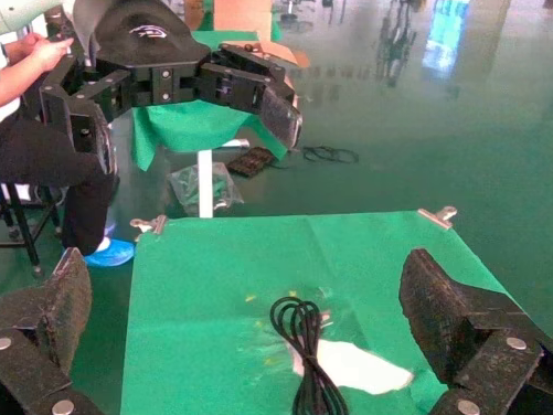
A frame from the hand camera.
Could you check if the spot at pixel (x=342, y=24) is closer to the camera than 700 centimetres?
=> Yes.
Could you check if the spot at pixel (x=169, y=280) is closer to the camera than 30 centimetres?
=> No.
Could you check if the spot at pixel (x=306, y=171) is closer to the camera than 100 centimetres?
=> No.
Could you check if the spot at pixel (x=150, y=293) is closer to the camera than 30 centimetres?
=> No.
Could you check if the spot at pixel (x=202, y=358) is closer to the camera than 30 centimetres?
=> No.
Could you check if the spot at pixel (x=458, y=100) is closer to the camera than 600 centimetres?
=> Yes.
